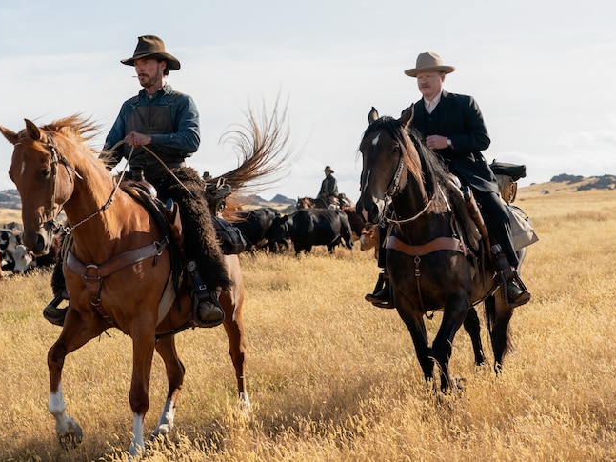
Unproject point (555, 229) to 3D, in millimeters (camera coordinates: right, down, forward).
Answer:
(10209, -79, 30710)

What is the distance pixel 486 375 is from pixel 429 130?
252 cm

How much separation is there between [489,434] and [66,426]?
3439 millimetres

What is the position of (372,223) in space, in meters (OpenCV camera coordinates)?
(0.52, -0.06, 5.94)

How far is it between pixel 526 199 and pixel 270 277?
63033 mm

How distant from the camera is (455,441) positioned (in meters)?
5.72

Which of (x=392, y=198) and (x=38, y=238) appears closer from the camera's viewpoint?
(x=38, y=238)

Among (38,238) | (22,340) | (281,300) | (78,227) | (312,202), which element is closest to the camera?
(38,238)

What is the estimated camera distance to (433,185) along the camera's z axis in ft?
22.0

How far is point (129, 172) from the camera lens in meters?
6.84

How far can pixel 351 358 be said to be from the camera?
869 centimetres

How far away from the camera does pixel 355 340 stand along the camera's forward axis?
9756 millimetres

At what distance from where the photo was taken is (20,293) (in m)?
15.7

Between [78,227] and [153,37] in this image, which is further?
[153,37]

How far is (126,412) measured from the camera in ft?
23.2

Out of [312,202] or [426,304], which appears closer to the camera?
[426,304]

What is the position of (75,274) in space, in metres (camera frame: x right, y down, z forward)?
(-1.87, 0.35, 5.83)

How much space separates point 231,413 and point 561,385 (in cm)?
305

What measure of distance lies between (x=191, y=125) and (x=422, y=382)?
3.33 metres

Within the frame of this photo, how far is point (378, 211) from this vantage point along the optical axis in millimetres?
5764

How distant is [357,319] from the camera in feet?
36.6

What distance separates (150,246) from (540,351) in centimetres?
455

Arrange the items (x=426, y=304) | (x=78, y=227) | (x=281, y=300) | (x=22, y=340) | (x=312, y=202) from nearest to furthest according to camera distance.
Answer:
(x=78, y=227), (x=426, y=304), (x=22, y=340), (x=281, y=300), (x=312, y=202)
